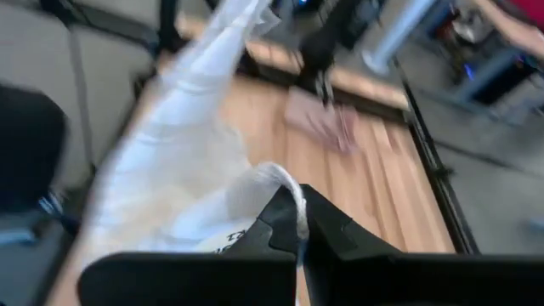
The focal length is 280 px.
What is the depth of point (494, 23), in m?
2.106
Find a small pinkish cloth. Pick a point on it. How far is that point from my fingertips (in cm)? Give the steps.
Where the fingertips would meet: pixel (296, 200), depth ≈ 10.9 cm
Small pinkish cloth: pixel (325, 121), depth ≈ 71.5 cm
Ahead = object depth - fingertip depth = 71.5 - 10.9 = 60.6 cm
Right of the fingertips ≈ 13.5 cm
Down from the fingertips ≈ -9.9 cm
Straight-line distance = √(ahead² + right² + down²) = √(60.6² + 13.5² + (-9.9)²) = 62.9 cm
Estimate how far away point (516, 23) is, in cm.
225.6
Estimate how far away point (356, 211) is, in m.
0.581
